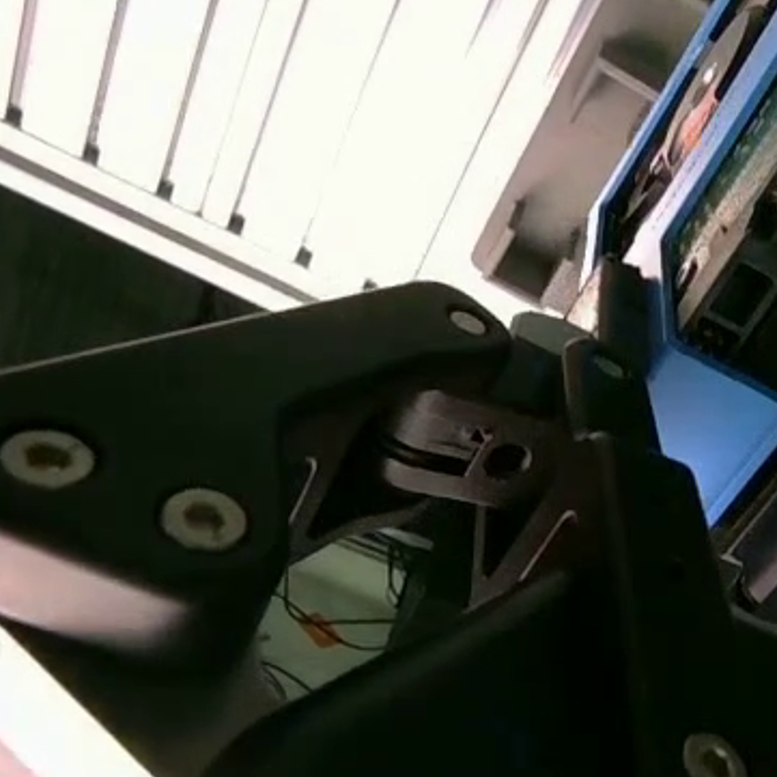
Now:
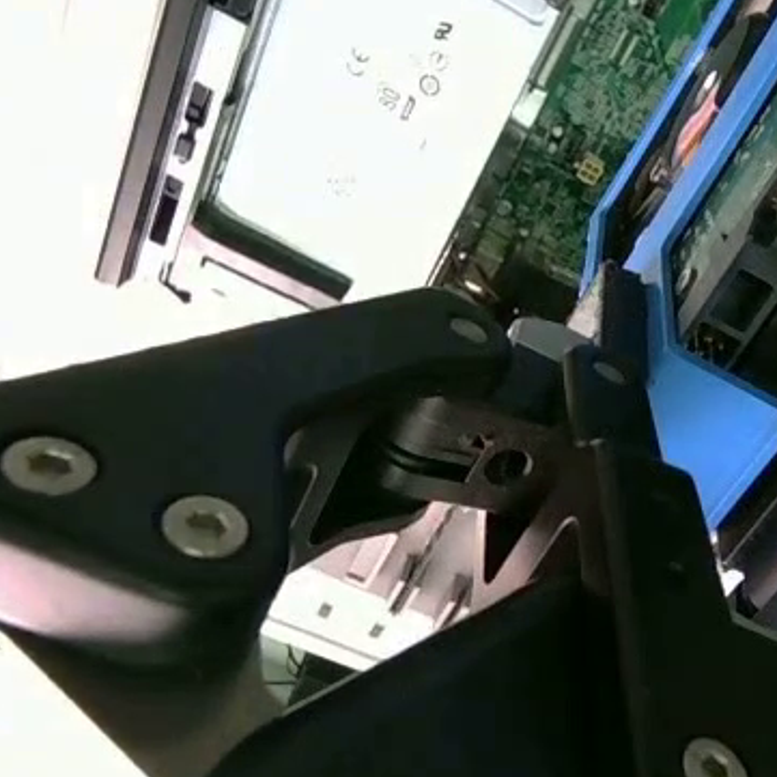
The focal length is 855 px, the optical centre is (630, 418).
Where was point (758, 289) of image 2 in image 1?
moved
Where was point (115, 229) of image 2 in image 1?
out of view
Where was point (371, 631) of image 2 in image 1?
hidden
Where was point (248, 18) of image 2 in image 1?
out of view
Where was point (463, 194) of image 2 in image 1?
out of view
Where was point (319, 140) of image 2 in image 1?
out of view
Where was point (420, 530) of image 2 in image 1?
hidden
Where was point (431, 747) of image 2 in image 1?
on the gripper
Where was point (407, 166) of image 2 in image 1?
out of view
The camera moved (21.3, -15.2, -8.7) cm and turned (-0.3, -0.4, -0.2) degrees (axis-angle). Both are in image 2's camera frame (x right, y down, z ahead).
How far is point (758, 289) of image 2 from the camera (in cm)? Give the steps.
Same point in image 1: it moved, so can't triangulate
Estimated depth: about 13.0 cm
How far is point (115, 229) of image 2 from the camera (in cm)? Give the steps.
Same point in image 1: out of view, so can't triangulate
Estimated depth: about 28.4 cm
